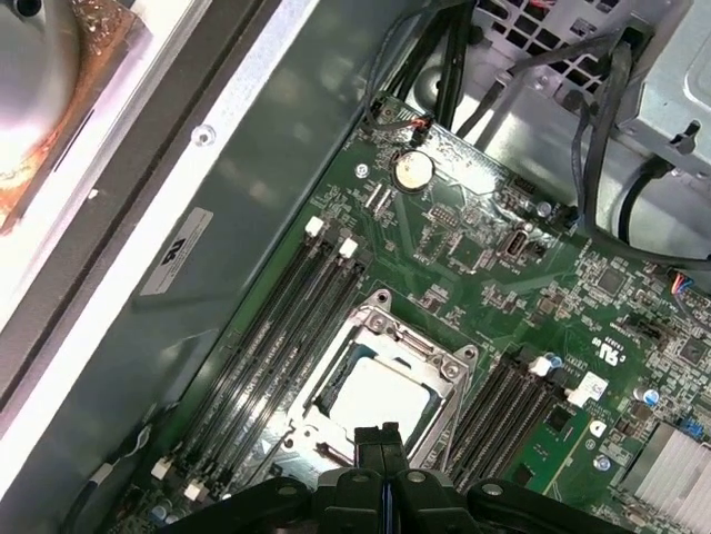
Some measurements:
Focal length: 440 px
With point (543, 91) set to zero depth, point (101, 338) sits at -16.1 centimeters.
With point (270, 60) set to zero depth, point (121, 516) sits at 14.9 centimeters.
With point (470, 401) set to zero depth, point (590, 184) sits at -4.3 centimeters.
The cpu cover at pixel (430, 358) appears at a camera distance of 23.4 centimeters.
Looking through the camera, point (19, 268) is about 26.4 centimeters away.
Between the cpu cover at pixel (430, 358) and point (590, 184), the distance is 11.4 centimeters.
